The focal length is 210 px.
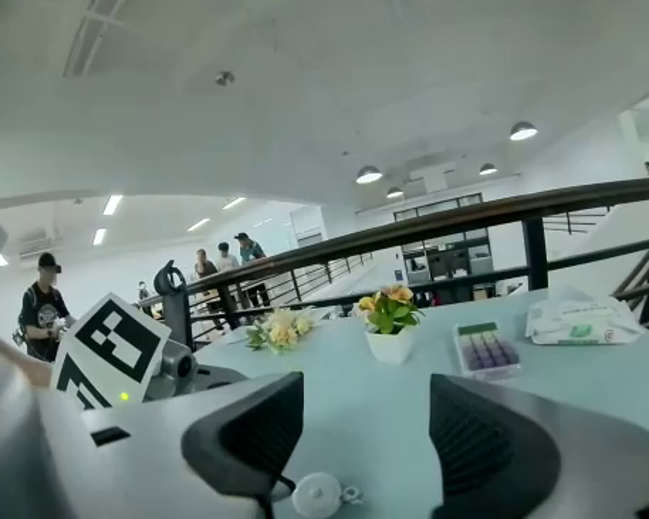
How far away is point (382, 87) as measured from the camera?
2914 mm

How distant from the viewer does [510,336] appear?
11.18 inches

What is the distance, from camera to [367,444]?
20.2 cm

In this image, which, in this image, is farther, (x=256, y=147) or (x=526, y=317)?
(x=256, y=147)

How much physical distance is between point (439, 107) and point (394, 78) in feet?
4.018

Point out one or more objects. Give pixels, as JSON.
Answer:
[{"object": "tape measure", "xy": [317, 494]}]

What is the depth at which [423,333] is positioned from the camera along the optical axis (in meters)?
0.419

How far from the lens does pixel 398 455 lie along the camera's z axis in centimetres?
17.2

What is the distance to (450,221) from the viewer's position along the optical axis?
0.568 meters

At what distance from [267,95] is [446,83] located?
2.924 metres

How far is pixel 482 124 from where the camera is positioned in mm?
3421

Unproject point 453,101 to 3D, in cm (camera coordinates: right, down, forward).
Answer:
(228.0, -304.8, 307.9)

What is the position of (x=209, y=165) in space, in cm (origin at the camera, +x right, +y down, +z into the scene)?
(-169.3, -135.0, 291.3)

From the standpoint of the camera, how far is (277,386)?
0.250 ft

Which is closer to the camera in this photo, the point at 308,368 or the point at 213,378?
the point at 213,378

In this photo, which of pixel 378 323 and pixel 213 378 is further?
pixel 378 323

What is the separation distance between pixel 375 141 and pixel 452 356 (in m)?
4.939

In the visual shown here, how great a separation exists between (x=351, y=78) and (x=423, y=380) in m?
3.787
